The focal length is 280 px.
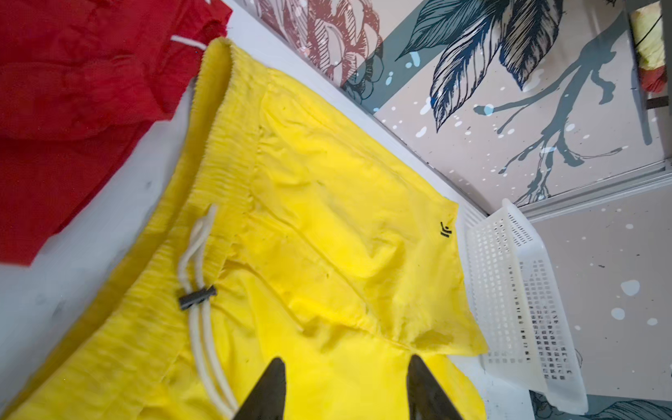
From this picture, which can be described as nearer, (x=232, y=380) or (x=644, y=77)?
(x=232, y=380)

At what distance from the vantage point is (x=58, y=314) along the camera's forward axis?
174 mm

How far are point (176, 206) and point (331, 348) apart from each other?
0.583 feet

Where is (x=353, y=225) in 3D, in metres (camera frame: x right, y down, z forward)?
(0.022, 0.019, 0.355)

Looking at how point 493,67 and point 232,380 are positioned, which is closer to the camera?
point 232,380

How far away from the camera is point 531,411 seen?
0.59m

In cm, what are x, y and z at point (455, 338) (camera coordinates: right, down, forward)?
(17.7, 17.7, 40.2)

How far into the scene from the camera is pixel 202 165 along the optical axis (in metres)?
0.23

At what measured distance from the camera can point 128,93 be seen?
19.3cm

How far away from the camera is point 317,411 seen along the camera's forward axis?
23.9cm

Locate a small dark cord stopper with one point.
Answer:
(196, 298)

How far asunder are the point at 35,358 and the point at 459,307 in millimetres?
515

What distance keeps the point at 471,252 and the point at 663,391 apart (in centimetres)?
41.7

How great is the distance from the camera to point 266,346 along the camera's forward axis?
8.73 inches

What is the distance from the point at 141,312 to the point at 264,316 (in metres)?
0.08

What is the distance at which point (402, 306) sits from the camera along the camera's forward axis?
35.4cm

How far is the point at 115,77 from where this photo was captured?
0.613 feet

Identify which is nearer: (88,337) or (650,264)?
(88,337)

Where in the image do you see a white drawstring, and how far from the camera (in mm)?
[200,339], 187 mm
